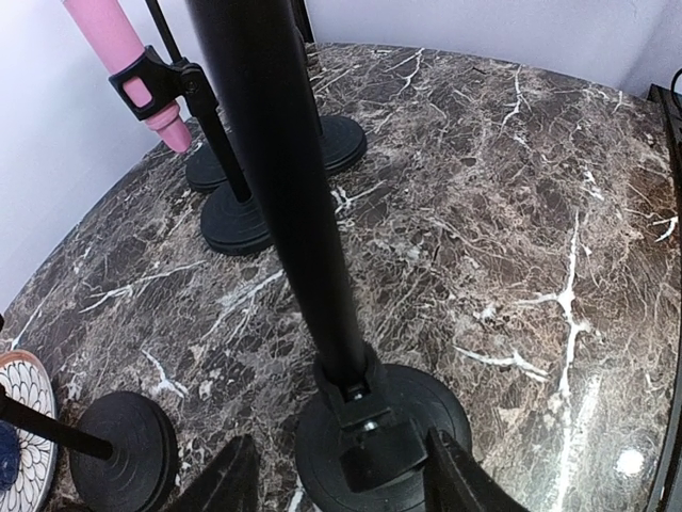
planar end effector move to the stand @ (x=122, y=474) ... left: 16.1 centimeters, then down: 14.7 centimeters
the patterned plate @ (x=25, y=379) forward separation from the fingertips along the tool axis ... 13.7 centimeters
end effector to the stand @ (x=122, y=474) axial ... 6.2 centimeters
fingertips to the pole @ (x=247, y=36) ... left: 1.1 centimeters, then up: 9.5 centimeters, then back: 2.3 centimeters
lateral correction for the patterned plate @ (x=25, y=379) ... left
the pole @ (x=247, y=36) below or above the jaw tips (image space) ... above
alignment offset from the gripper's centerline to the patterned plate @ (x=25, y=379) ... left: 33.0 centimeters, then down: 14.4 centimeters
